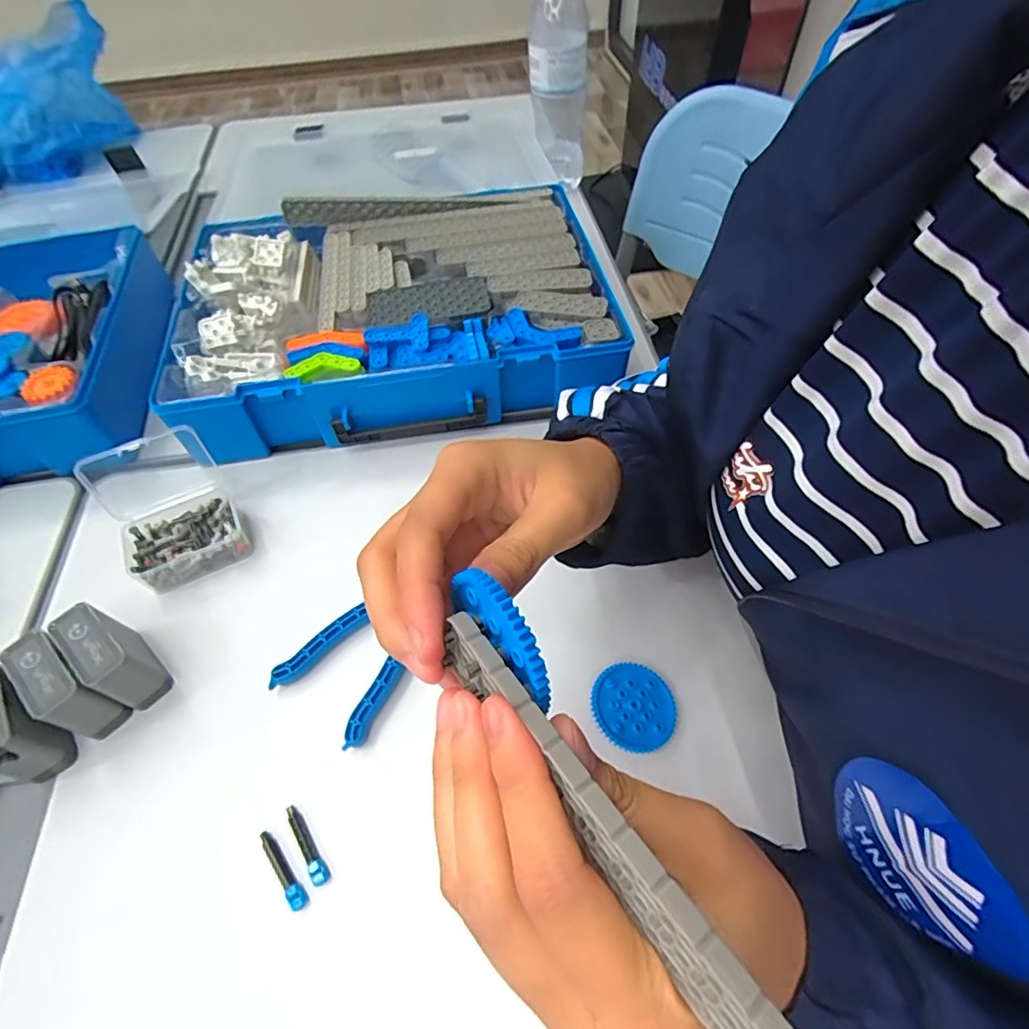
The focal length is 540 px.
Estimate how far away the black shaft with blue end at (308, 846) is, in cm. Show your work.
Opposite edges: (291, 805), (324, 885)
Actual size: about 4.6 cm
Size in the image = sqrt((324 - 291)^2 + (885 - 805)^2) = 87 px
Depth = focal length * actual size / size in the image = 540 * 4.6 / 87 = 28.6 cm
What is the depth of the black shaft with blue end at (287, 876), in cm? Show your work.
Opposite edges: (267, 831), (302, 909)
Actual size: about 4.5 cm
Size in the image = sqrt((302 - 267)^2 + (909 - 831)^2) = 85 px
Depth = focal length * actual size / size in the image = 540 * 4.5 / 85 = 28.6 cm
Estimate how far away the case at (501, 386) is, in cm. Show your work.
Opposite edges: (166, 423), (590, 240)
Actual size: about 42.1 cm
Size in the image = sqrt((590 - 166)^2 + (423 - 240)^2) = 462 px
Depth = focal length * actual size / size in the image = 540 * 42.1 / 462 = 49.2 cm
